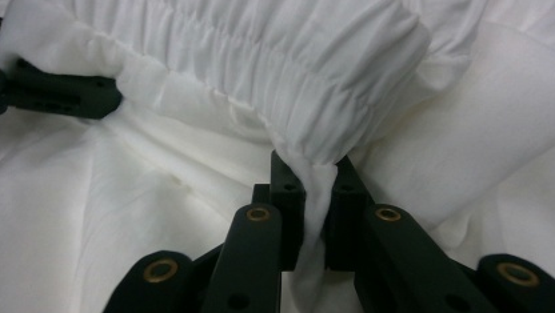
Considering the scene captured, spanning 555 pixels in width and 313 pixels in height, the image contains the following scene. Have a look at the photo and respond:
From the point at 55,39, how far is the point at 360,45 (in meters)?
0.13

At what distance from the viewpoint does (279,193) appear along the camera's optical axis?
0.246ft

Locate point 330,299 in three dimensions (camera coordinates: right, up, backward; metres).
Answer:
(0.015, -0.040, -0.081)

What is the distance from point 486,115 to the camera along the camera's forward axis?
100 mm

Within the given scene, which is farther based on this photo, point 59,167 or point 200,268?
point 59,167

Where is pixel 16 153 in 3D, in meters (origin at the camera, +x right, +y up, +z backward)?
(-0.131, 0.001, -0.145)

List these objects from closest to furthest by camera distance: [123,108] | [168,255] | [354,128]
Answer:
[168,255]
[354,128]
[123,108]

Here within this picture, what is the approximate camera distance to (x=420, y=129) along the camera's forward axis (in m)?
0.10

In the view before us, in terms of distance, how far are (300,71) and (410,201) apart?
5.5 cm

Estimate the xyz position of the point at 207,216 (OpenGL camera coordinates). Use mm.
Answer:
(-27, -23, -112)

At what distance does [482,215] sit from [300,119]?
71 mm

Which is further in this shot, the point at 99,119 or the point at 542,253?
the point at 99,119

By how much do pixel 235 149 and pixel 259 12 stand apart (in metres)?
0.05

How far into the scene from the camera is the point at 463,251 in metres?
0.09

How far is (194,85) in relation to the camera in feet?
0.32

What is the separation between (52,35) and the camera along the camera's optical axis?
121mm

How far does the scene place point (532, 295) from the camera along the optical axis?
5.0 centimetres

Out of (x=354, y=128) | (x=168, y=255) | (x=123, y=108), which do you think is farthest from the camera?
(x=123, y=108)

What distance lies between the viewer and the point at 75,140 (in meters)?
0.15

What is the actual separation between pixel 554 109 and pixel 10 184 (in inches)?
8.70

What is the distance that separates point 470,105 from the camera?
103mm

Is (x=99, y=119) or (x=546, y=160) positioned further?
(x=99, y=119)
